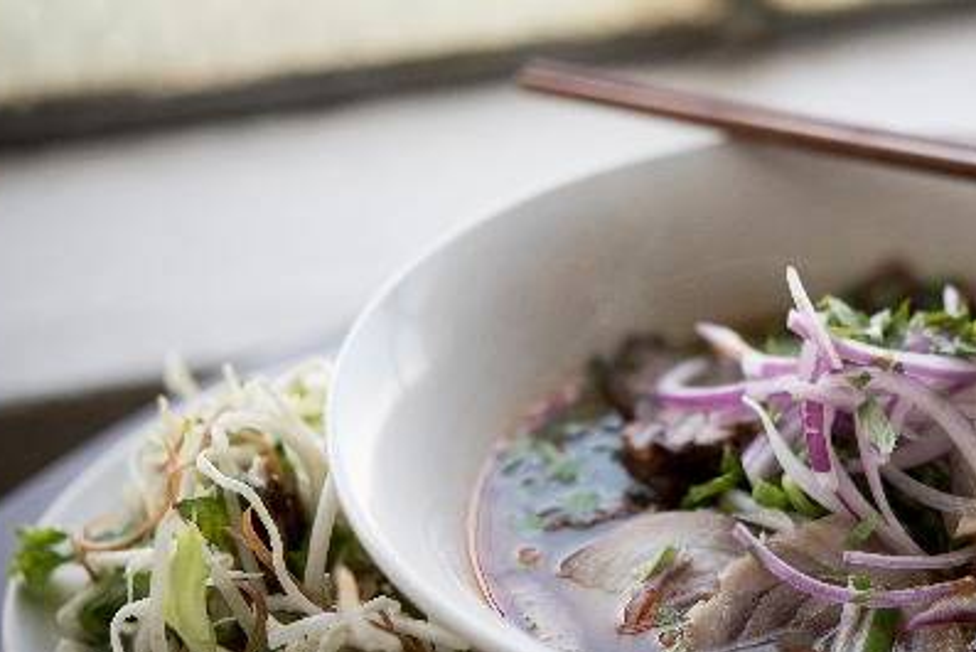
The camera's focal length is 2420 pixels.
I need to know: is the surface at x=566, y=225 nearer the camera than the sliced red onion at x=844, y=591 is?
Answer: No
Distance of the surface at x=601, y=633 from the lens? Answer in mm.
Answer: About 509 mm
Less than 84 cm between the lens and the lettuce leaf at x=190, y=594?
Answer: Yes
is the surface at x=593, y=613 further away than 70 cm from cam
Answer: No
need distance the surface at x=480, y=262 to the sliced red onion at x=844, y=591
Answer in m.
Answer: About 0.144 m
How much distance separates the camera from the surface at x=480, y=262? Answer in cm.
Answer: About 58.4 cm
